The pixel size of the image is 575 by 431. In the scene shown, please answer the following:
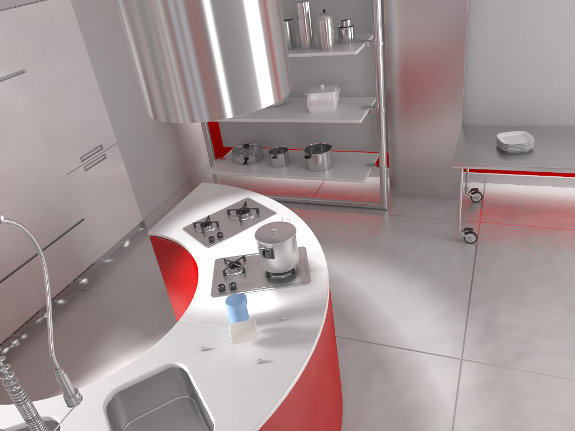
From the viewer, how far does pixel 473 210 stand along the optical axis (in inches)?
164

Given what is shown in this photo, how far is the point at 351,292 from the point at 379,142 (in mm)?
1300

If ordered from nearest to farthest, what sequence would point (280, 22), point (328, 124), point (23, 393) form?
point (23, 393) < point (280, 22) < point (328, 124)

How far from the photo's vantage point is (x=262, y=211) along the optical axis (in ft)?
9.24

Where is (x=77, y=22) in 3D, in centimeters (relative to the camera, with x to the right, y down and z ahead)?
(-157, -144, 373)

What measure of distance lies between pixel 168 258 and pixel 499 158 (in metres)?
2.31

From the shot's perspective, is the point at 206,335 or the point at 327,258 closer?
the point at 206,335

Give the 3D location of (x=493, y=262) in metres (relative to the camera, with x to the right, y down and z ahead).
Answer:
(1.47, 0.34, 3.55)

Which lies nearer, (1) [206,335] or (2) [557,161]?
(1) [206,335]

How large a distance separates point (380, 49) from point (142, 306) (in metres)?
2.57

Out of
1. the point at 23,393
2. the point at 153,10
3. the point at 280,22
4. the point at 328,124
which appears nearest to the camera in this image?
the point at 23,393

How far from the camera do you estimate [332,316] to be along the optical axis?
229 cm

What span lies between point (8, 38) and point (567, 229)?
416 centimetres

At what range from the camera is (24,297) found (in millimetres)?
3500

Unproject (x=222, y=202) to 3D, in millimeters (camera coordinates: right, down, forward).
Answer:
(-393, -79, 2993)

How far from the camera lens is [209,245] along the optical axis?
102 inches

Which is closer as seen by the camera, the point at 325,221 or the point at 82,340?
the point at 82,340

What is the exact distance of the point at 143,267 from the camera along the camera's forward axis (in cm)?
409

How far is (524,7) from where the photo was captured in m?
3.48

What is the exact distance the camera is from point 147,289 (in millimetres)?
3824

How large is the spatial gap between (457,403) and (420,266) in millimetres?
1193

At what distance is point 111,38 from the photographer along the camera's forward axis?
4.05 metres

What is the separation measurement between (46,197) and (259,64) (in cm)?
241
